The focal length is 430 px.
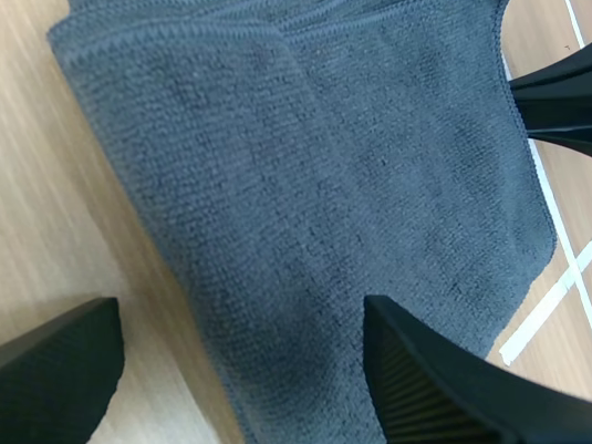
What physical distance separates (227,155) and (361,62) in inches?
3.13

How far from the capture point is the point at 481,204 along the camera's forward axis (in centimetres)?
20.3

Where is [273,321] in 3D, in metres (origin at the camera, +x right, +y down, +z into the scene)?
(-0.006, 0.028, 0.122)

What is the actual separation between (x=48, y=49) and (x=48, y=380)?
90 millimetres

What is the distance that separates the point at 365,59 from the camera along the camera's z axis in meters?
0.166

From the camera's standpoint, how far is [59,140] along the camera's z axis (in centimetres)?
11.7

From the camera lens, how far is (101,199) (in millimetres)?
122

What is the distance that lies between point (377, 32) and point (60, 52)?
0.120 m

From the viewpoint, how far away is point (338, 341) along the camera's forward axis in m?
0.138

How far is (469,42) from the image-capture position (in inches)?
8.19

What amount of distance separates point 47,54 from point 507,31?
29.3 cm

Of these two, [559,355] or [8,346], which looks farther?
[559,355]

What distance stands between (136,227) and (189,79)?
0.155 feet

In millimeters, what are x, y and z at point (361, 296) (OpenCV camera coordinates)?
(22, 25, 149)

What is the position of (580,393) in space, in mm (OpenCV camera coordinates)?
(185, 112, 286)

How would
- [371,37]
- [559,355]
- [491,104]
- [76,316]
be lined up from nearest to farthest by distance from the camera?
[76,316], [371,37], [491,104], [559,355]

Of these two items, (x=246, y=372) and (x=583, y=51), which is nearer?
(x=246, y=372)

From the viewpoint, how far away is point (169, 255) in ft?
0.358

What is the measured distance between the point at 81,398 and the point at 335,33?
5.55 inches

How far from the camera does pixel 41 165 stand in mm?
113

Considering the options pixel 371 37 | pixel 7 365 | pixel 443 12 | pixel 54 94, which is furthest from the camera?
pixel 443 12

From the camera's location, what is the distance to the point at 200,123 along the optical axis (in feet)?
0.360

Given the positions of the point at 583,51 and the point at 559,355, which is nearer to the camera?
the point at 583,51
